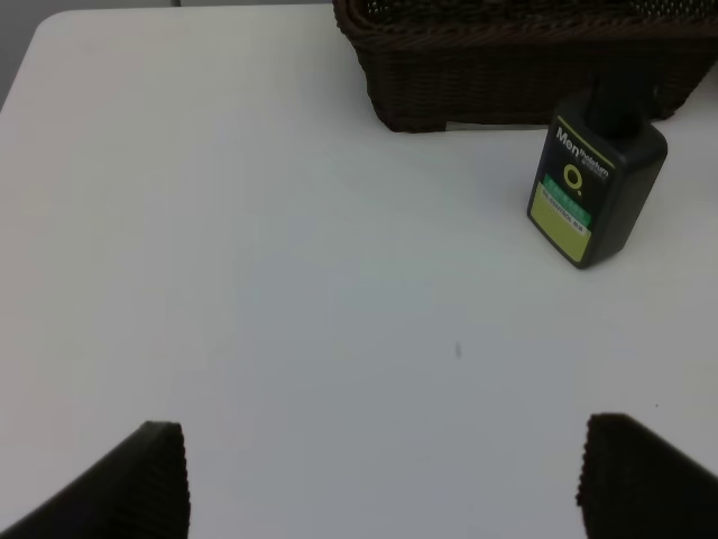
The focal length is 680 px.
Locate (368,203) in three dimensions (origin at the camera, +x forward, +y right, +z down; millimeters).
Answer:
(478, 2, -49)

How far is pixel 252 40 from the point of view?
1.961 feet

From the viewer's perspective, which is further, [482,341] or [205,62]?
[205,62]

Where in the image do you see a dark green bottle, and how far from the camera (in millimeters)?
(594,180), 382 millimeters

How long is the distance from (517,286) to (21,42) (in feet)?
1.78

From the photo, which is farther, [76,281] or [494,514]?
[76,281]

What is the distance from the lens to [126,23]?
614 millimetres

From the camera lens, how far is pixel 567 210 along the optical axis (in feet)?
1.37

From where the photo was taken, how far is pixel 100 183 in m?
0.49

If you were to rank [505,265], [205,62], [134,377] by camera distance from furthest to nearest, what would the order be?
[205,62] > [505,265] > [134,377]

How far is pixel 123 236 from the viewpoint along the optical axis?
458 mm

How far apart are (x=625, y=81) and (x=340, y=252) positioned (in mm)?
198

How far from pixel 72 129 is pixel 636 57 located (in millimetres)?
412

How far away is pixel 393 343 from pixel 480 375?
54mm

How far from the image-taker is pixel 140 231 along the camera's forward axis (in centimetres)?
46.1

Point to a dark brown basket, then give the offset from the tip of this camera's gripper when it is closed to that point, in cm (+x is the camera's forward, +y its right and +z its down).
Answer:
(528, 69), offset (34.4, 10.8, -16.9)

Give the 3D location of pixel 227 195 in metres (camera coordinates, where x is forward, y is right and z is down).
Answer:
(0.482, -0.098, -0.055)

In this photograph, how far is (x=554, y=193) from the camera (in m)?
0.42

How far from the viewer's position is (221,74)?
56.9 centimetres
